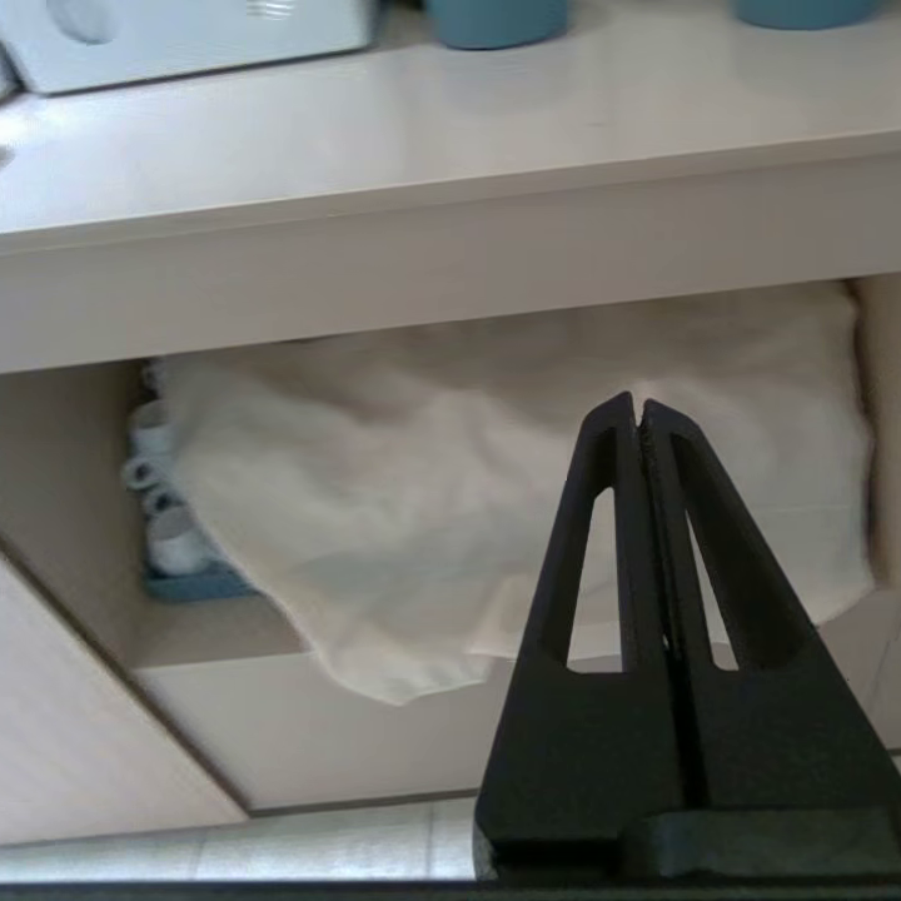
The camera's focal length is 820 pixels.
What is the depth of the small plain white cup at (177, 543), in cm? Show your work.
Actual size ≈ 7.2 cm
Endpoints: (166, 510), (187, 574)
Apparent size = √((187 − 166)² + (574 − 510)²) = 67 px
Distance from the camera = focal length × actual size ÷ apparent size = 820 × 7.2 ÷ 67 = 88.1 cm
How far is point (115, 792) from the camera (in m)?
1.00
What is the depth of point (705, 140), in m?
0.49
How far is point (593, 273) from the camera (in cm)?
53.4
